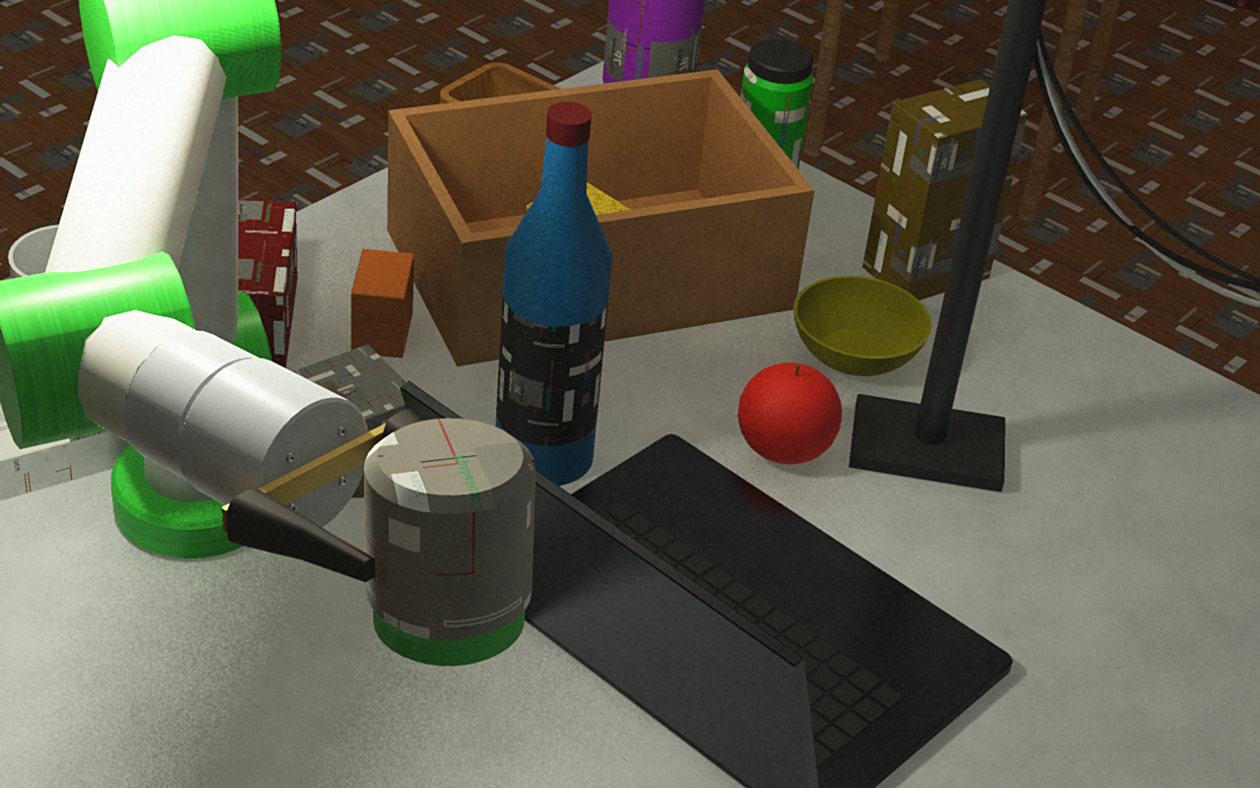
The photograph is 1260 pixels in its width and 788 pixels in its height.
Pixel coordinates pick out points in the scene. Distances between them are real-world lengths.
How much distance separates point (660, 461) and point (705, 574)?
12.5cm

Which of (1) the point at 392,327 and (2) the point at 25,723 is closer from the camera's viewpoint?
(2) the point at 25,723

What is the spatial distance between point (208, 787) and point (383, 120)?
7.548 ft

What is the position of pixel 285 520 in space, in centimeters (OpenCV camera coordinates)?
(-16.0, 5.9, 96.2)

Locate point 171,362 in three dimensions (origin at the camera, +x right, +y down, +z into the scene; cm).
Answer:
(-23.1, -1.6, 103.9)

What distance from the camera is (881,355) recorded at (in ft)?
5.592

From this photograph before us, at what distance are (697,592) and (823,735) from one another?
0.226 meters

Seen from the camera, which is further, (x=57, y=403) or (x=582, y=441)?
(x=582, y=441)

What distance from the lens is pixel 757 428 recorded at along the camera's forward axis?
1553mm

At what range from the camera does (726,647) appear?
1.196 metres

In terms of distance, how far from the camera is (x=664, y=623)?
1.242 m

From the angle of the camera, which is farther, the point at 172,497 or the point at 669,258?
the point at 669,258

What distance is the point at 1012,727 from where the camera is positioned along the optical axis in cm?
139.4

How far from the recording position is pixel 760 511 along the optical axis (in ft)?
5.009

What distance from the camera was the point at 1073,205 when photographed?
345.3 centimetres

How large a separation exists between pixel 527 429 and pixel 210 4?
17.48 inches

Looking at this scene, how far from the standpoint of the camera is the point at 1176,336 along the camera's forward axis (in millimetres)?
3181

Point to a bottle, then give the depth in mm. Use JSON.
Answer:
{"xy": [555, 309], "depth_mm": 1444}

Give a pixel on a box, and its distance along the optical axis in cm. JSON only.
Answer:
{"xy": [929, 187], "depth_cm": 169.5}
